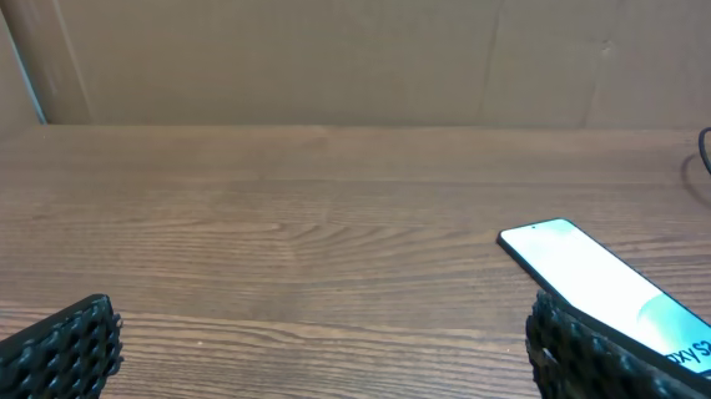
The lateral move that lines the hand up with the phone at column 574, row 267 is 21.3 centimeters to the right.
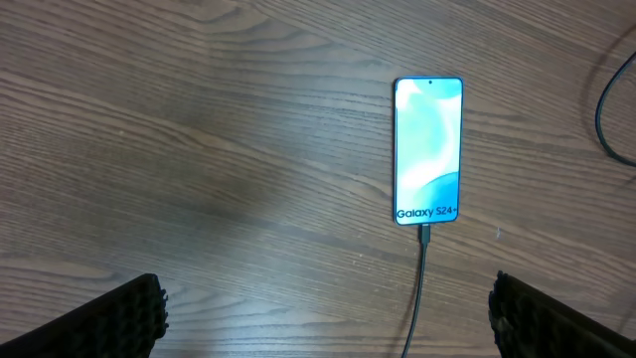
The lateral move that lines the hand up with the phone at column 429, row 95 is 11.6 centimeters to the right.
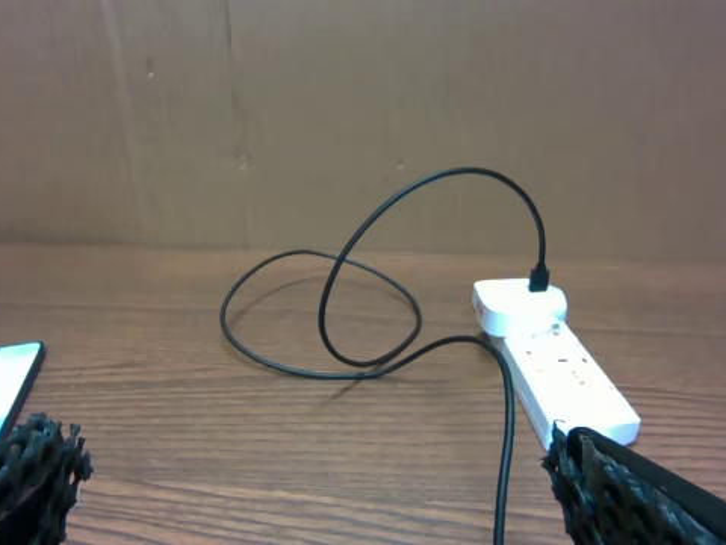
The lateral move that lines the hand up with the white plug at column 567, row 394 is 17.0 centimeters to the right.
